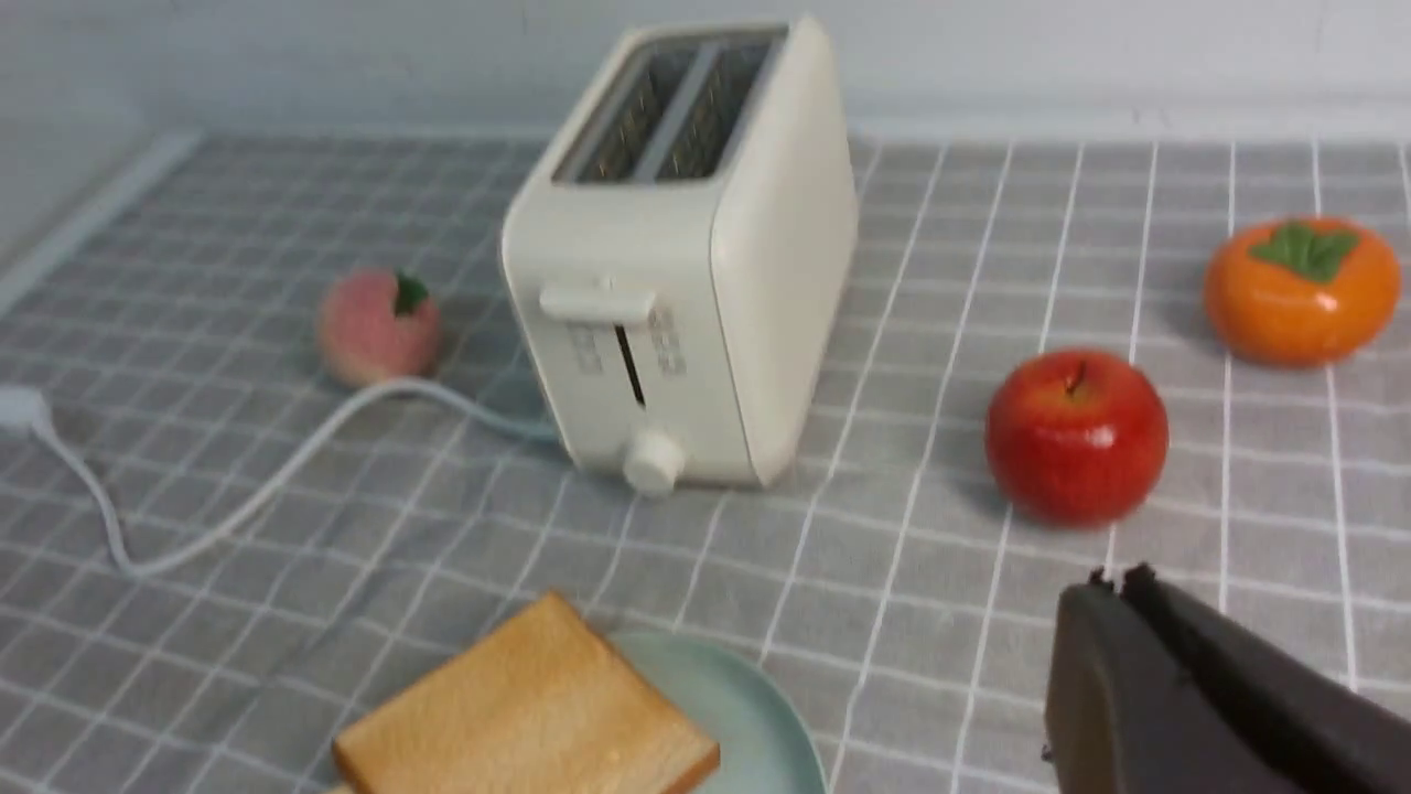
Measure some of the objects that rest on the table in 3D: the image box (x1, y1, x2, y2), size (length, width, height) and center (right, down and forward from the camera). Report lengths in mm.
- red apple: [985, 348, 1168, 528], [76, 61, 73], [173, 28, 466] mm

